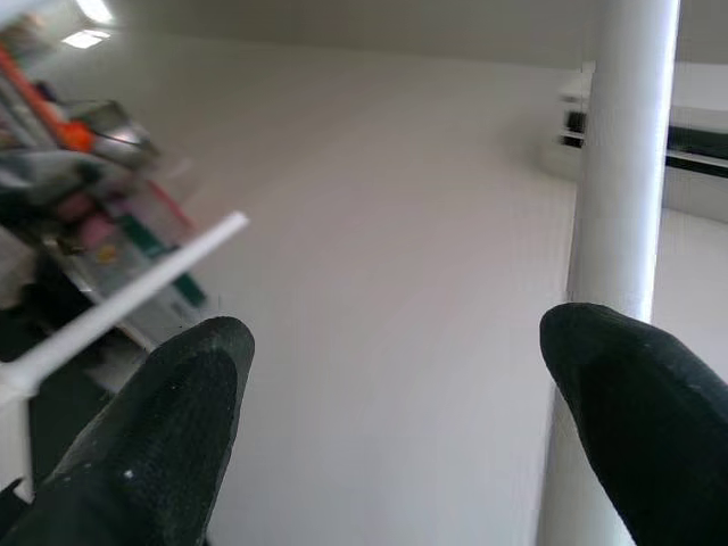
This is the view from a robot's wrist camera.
* **pixel column 158, row 436 depth estimate (inches):** 2.5
* **measured depth of pixel column 626, row 413 (inches):** 2.8
* **farther target (pixel column 394, row 395, pixel column 681, row 431):** pixel column 394, row 395
